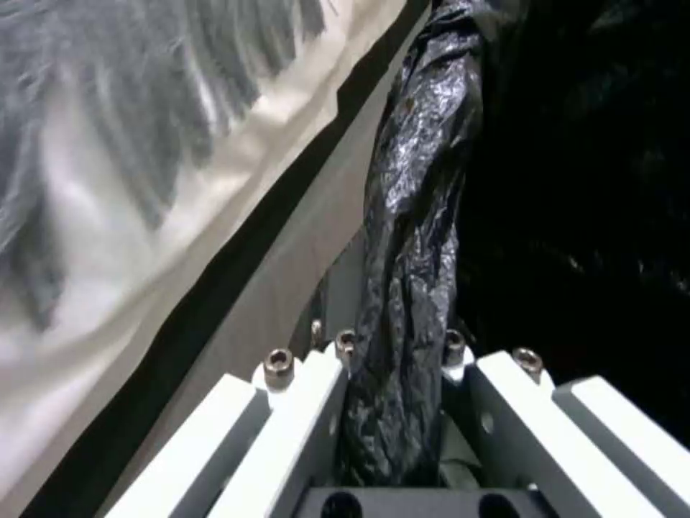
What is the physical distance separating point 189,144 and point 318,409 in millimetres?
228

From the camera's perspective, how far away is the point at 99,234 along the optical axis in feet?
0.69

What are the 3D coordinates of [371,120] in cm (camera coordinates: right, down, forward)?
(5.1, -19.0, 64.2)

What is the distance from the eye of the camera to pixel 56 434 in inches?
8.50

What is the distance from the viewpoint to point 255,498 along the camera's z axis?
6.0cm

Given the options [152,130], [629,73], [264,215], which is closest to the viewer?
[629,73]

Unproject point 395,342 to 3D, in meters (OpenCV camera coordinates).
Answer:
(0.014, 0.017, 0.094)

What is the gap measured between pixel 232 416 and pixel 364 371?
3.4cm

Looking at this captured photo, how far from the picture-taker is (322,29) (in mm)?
370

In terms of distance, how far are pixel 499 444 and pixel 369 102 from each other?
2.103ft

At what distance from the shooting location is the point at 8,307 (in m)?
0.18

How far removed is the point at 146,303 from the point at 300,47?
0.755 feet

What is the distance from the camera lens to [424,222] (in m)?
0.10

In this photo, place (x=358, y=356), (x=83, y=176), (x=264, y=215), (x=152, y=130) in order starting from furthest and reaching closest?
(x=264, y=215) > (x=152, y=130) > (x=83, y=176) > (x=358, y=356)

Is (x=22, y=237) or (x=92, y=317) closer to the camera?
(x=22, y=237)

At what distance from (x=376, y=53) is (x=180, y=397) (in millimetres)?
553

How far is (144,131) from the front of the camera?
225 millimetres

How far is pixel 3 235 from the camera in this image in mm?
170

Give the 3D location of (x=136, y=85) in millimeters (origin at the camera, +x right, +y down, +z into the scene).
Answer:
(-130, -82, 218)

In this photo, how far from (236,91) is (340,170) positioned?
287 mm

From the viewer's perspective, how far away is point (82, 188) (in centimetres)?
19.8

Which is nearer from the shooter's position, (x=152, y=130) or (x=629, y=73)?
(x=629, y=73)

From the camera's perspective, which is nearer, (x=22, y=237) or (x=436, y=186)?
(x=436, y=186)
